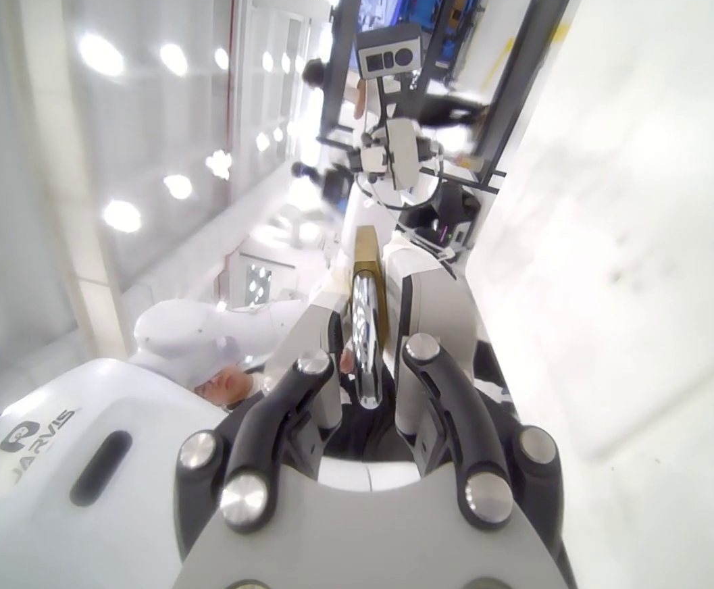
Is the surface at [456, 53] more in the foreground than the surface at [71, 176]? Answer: no
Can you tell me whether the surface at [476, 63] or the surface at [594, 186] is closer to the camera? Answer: the surface at [594, 186]
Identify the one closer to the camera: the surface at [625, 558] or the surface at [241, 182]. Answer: the surface at [625, 558]
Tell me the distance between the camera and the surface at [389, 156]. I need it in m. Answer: around 0.3 m
